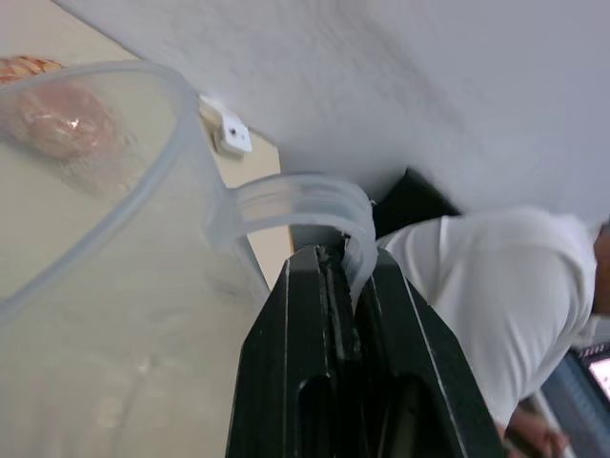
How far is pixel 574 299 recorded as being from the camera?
0.66m

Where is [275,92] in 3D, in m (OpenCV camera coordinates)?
(-0.050, -0.231, 0.642)

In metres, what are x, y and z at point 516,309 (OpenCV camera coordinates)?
(0.375, 0.147, 0.656)

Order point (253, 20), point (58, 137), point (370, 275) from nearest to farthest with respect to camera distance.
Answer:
1. point (370, 275)
2. point (58, 137)
3. point (253, 20)

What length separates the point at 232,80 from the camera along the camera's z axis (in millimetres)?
606

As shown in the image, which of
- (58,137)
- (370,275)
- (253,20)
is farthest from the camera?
(253,20)

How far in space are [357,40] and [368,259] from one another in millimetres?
612

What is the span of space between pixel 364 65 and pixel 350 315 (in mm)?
647

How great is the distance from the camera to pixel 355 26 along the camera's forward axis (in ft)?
1.90

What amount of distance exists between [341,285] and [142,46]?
0.59 m

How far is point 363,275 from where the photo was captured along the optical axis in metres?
0.07

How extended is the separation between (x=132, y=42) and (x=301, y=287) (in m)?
0.59

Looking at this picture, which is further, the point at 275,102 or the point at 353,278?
the point at 275,102

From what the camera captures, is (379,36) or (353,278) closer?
(353,278)

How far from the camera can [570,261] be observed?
0.66 m

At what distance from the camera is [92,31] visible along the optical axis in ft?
1.58

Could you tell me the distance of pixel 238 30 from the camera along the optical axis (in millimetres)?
548

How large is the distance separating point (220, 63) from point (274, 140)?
0.18 m

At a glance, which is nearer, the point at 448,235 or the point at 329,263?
the point at 329,263

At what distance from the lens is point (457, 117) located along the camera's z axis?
77.3cm

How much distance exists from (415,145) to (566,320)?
1.453ft

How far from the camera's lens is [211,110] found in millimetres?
584

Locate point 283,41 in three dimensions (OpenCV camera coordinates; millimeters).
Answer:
(-33, -286, 575)
